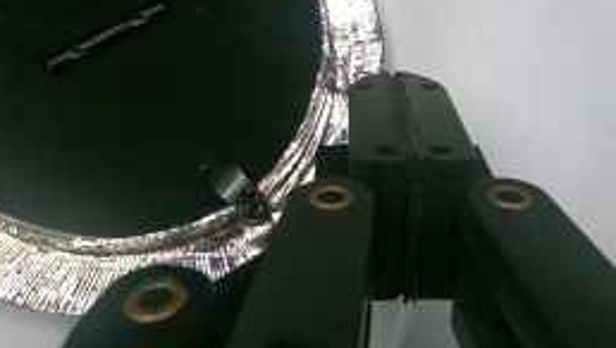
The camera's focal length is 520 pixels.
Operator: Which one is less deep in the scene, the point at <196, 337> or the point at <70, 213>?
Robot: The point at <196, 337>
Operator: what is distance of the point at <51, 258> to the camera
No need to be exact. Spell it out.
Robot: Four inches
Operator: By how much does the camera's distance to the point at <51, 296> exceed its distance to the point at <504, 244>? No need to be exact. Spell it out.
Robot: Two inches
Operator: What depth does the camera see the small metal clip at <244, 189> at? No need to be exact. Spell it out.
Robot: Four inches
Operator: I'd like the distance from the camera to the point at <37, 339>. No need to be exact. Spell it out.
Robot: Four inches
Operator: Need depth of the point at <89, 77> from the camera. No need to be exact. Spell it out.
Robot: Five inches
